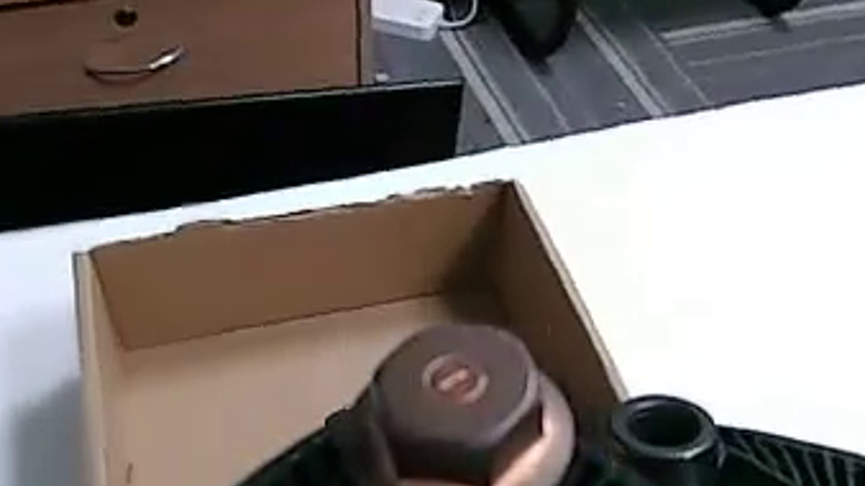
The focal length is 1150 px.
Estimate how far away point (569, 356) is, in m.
0.381
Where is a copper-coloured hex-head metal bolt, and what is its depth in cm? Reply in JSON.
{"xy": [461, 441], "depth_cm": 10.9}
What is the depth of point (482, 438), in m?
0.109
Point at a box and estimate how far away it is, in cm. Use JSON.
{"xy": [229, 333], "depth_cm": 42.1}
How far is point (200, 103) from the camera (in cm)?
109.3
